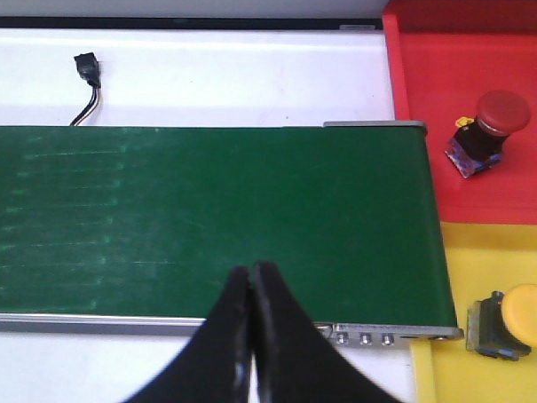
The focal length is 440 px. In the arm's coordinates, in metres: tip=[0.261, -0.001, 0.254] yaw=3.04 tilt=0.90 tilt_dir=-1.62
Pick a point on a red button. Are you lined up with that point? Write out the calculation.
Red button: at (504, 110)
Going straight down, the gripper lands at: (278, 379)
Offset right in the image ≈ 0.179 m
Offset up in the image ≈ 0.181 m
Image right, in the arm's axes = (cos(yaw), sin(yaw)) = (cos(3.04), sin(3.04)) = (-0.995, 0.101)
Image up, in the arm's axes = (-sin(yaw), cos(yaw)) = (-0.101, -0.995)
Move = offset right * image right + offset up * image up = 0.179 * (-0.995, 0.101) + 0.181 * (-0.101, -0.995) = (-0.196, -0.162) m
New position = tip + move = (0.261, -0.001) + (-0.196, -0.162) = (0.065, -0.163) m
Distance to move = sqrt((-0.196)^2 + (-0.162)^2) = 0.254 m
Lined up (within 0.02 m)? 0.254 >= 0.02, so no
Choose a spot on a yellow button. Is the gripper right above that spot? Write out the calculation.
Yellow button: at (520, 301)
Going straight down, the gripper lands at: (278, 379)
Offset right in the image ≈ 0.150 m
Offset up in the image ≈ 0.040 m
Image right, in the arm's axes = (cos(yaw), sin(yaw)) = (cos(3.04), sin(3.04)) = (-0.995, 0.101)
Image up, in the arm's axes = (-sin(yaw), cos(yaw)) = (-0.101, -0.995)
Move = offset right * image right + offset up * image up = 0.150 * (-0.995, 0.101) + 0.040 * (-0.101, -0.995) = (-0.153, -0.025) m
New position = tip + move = (0.261, -0.001) + (-0.153, -0.025) = (0.108, -0.026) m
Distance to move = sqrt((-0.153)^2 + (-0.025)^2) = 0.155 m
Lined up (within 0.02 m)? 0.155 >= 0.02, so no
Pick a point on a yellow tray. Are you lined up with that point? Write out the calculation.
Yellow tray: at (490, 256)
Going straight down, the gripper lands at: (278, 379)
Offset right in the image ≈ 0.173 m
Offset up in the image ≈ 0.096 m
Image right, in the arm's axes = (cos(yaw), sin(yaw)) = (cos(3.04), sin(3.04)) = (-0.995, 0.101)
Image up, in the arm's axes = (-sin(yaw), cos(yaw)) = (-0.101, -0.995)
Move = offset right * image right + offset up * image up = 0.173 * (-0.995, 0.101) + 0.096 * (-0.101, -0.995) = (-0.182, -0.078) m
New position = tip + move = (0.261, -0.001) + (-0.182, -0.078) = (0.079, -0.079) m
Distance to move = sqrt((-0.182)^2 + (-0.078)^2) = 0.198 m
Lined up (within 0.02 m)? 0.198 >= 0.02, so no
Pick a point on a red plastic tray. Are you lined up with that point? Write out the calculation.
Red plastic tray: at (457, 48)
Going straight down, the gripper lands at: (278, 379)
Offset right in the image ≈ 0.199 m
Offset up in the image ≈ 0.319 m
Image right, in the arm's axes = (cos(yaw), sin(yaw)) = (cos(3.04), sin(3.04)) = (-0.995, 0.101)
Image up, in the arm's axes = (-sin(yaw), cos(yaw)) = (-0.101, -0.995)
Move = offset right * image right + offset up * image up = 0.199 * (-0.995, 0.101) + 0.319 * (-0.101, -0.995) = (-0.230, -0.297) m
New position = tip + move = (0.261, -0.001) + (-0.230, -0.297) = (0.031, -0.298) m
Distance to move = sqrt((-0.230)^2 + (-0.297)^2) = 0.376 m
Lined up (within 0.02 m)? 0.376 >= 0.02, so no
